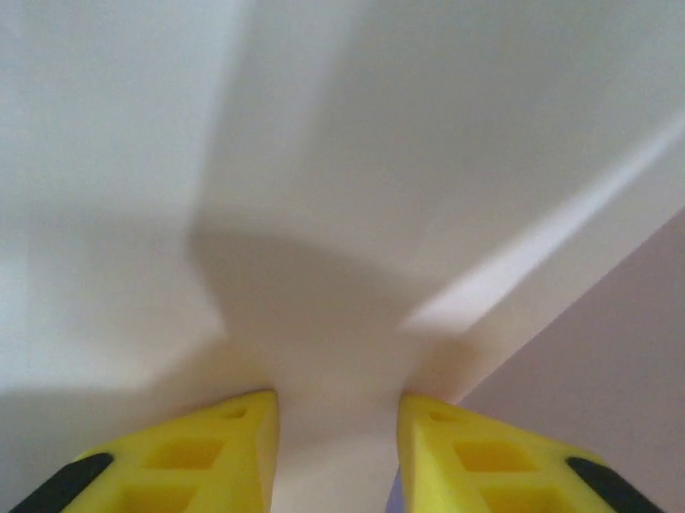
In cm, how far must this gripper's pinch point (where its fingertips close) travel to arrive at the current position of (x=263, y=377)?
1.9

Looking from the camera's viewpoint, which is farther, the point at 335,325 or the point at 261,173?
the point at 335,325

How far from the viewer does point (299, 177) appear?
7.2 centimetres

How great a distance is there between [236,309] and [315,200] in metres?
0.028

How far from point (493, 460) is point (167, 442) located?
0.056m

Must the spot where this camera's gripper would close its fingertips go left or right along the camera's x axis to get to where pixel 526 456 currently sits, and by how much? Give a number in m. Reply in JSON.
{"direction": "right", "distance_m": 0.029}

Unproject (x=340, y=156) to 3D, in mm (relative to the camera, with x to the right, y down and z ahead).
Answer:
(1, -17, 71)

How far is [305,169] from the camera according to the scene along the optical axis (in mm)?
71

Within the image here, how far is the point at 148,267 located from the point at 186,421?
2.9cm

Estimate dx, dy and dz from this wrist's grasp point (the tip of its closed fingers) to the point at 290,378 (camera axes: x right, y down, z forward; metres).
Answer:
(-0.011, -0.007, 0.004)

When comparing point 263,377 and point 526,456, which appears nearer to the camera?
point 526,456

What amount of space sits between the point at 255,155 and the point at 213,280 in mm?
25

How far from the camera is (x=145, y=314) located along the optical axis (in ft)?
0.260

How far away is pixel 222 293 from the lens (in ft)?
0.267

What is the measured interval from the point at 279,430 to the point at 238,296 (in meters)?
0.035

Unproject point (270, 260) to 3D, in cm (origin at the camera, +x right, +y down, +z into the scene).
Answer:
(-1.2, 0.0, 8.0)

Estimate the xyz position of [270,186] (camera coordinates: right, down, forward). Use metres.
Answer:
(-0.011, -0.013, 0.072)

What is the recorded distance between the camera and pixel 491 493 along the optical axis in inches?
2.28

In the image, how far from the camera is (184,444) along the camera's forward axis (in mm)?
72

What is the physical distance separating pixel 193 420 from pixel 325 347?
0.105 ft

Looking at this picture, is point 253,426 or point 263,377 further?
point 263,377

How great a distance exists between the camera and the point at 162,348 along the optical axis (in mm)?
85

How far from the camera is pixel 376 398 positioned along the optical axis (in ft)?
0.343

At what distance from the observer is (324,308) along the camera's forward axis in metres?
0.089
